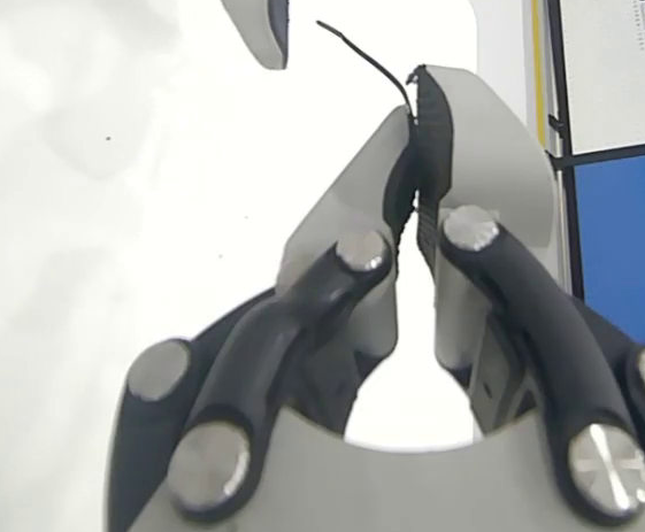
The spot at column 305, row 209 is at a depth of 35.4 cm.
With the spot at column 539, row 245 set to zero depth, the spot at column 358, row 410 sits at 30.0 cm.
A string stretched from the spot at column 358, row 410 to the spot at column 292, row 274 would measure 31.6 cm.
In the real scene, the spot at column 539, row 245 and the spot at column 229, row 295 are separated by 25.1 cm, point to point.
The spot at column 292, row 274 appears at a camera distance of 9.2 cm.
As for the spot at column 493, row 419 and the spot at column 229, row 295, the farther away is the spot at column 229, row 295.
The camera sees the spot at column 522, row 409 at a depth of 7.7 cm.
